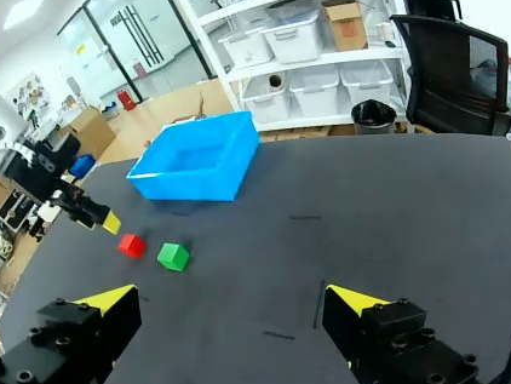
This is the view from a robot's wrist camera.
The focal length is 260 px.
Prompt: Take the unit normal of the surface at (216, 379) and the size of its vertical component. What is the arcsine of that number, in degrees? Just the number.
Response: 90

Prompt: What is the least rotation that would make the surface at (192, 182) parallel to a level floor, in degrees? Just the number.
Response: 87

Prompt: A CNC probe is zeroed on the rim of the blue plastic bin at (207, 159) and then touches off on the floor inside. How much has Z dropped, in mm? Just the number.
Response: 70

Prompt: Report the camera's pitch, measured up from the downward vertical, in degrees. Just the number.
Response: 49

